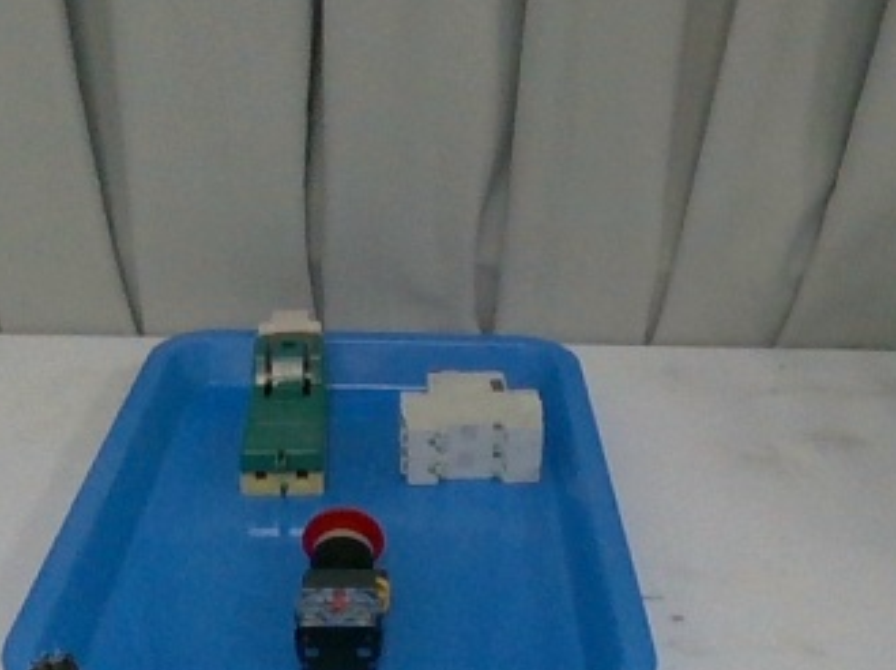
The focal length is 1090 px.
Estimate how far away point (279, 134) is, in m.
0.642
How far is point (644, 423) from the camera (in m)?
0.658
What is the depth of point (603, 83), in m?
0.624
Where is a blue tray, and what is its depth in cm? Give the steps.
Location: (167, 584)
Opposite edges: (67, 520), (622, 536)
Span in pixels = sqrt((622 - 67)**2 + (536 - 520)**2) = 555 px
True span ~ 25.8 cm
Distance = focal length * true span / span in pixels = 1090 * 25.8 / 555 = 50.7 cm
